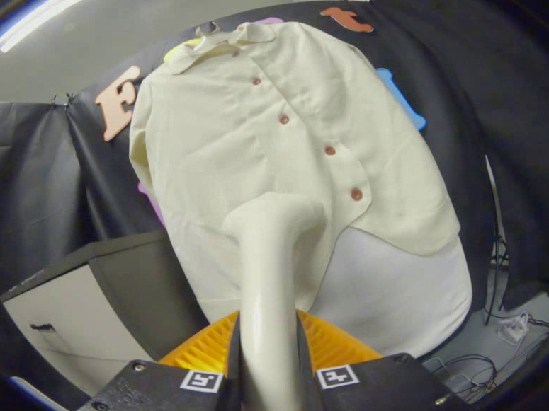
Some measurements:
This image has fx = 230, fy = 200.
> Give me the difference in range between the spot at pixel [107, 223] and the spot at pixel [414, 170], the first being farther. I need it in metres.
0.394m
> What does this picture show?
A gripper holds a cream-coloured tool against a cream buttoned garment on a white board, with dark curtains, coloured letters and a cabinet around it.
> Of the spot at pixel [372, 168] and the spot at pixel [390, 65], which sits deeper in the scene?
The spot at pixel [390, 65]
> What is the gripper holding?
It is holding a smooth, cream-coloured object with a long handle, which is against the garment.
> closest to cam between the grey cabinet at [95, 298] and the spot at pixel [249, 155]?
The grey cabinet at [95, 298]
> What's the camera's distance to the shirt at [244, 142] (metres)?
0.313m
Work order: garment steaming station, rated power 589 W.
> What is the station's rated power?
589 W
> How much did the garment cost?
I can't tell its price from the photo.
